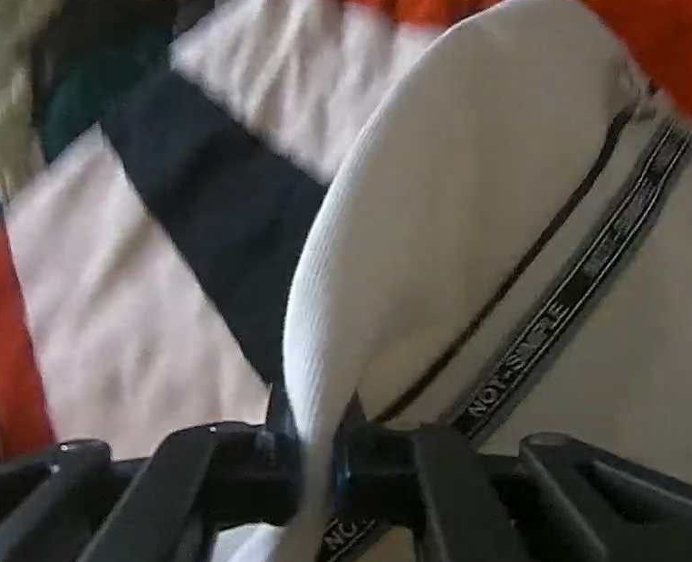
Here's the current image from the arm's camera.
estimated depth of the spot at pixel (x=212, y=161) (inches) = 17.4
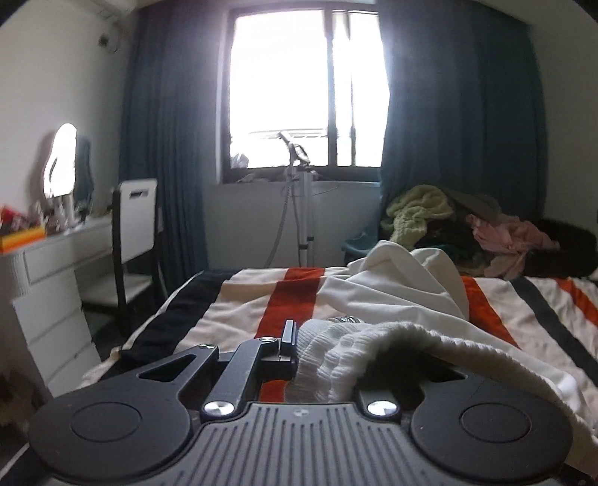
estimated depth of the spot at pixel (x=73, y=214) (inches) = 43.2
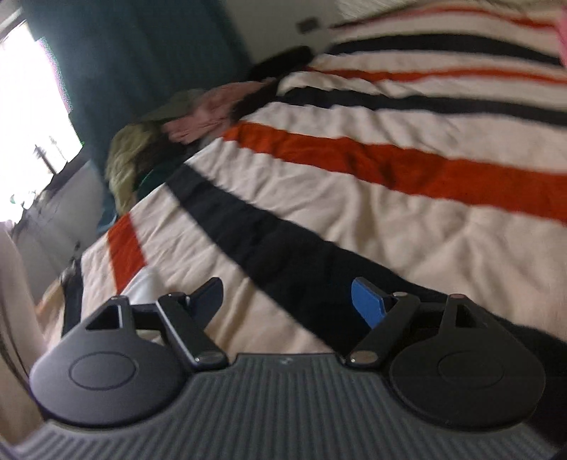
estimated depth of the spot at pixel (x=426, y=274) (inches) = 7.8
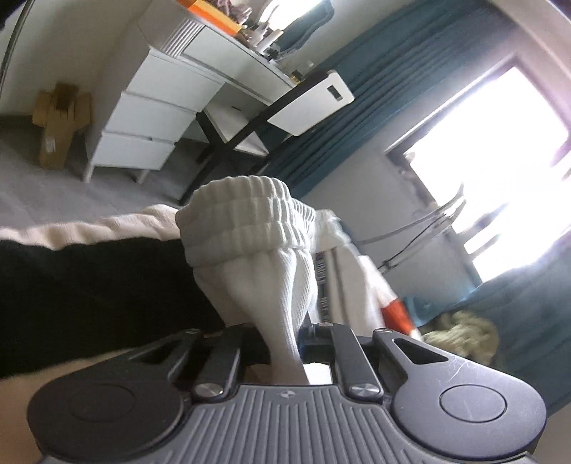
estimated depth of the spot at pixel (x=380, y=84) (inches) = 54.0
